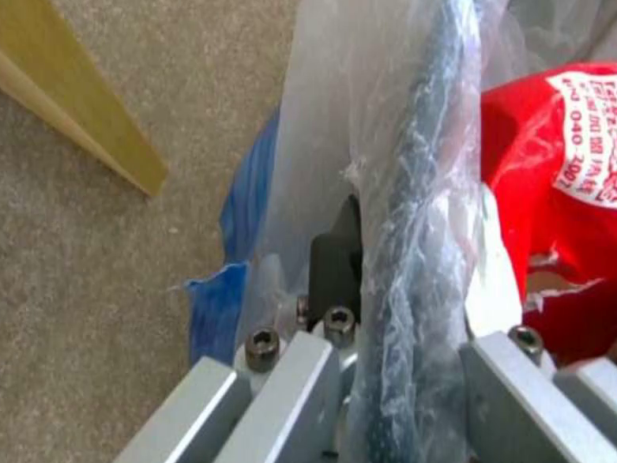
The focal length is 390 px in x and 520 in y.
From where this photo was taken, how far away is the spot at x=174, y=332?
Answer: 34.9 cm
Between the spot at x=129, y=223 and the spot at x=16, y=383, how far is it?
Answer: 13.1 cm
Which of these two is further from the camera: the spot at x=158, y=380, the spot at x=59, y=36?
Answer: The spot at x=158, y=380
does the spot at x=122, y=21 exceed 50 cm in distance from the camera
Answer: No
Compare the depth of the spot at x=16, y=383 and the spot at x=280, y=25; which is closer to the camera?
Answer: The spot at x=16, y=383
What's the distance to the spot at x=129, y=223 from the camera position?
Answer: 35.3 cm
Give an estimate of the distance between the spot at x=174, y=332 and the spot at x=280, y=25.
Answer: 24.3 cm
